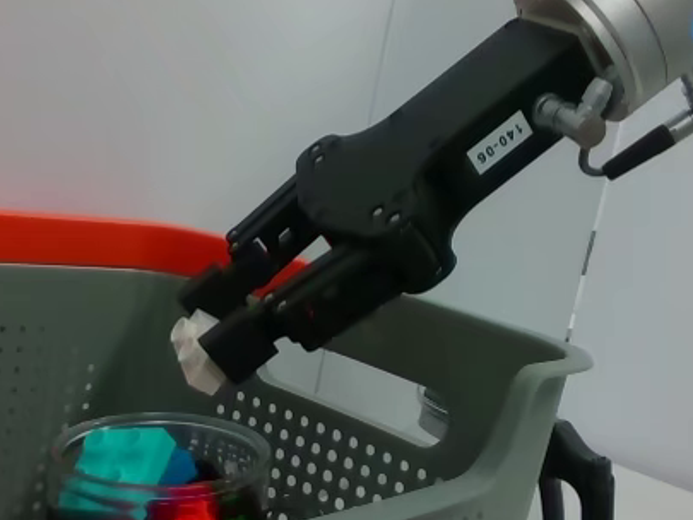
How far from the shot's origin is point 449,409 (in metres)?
0.450

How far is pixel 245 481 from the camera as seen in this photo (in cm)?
34.1

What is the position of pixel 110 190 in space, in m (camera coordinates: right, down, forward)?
(-0.121, -0.036, 0.533)

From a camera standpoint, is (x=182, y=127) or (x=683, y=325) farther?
(x=683, y=325)

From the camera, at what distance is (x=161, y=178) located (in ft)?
1.833

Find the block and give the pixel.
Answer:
[199, 348]

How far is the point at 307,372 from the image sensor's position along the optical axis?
0.708 m

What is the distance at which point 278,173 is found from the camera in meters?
0.629

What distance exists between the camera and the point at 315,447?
496 mm

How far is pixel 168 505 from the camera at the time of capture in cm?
32.2

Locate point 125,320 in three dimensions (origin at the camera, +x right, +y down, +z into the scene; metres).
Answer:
(-0.112, 0.031, 0.526)

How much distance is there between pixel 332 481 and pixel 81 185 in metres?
0.193

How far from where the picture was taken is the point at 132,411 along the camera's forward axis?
53.2 centimetres

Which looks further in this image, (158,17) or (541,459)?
(158,17)

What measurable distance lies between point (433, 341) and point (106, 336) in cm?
17.1

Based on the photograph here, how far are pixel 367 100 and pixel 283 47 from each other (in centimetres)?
8.8

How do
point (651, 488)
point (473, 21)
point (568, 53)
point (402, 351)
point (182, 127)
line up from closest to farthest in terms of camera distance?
point (568, 53)
point (402, 351)
point (182, 127)
point (473, 21)
point (651, 488)

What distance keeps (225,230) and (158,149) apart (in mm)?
73
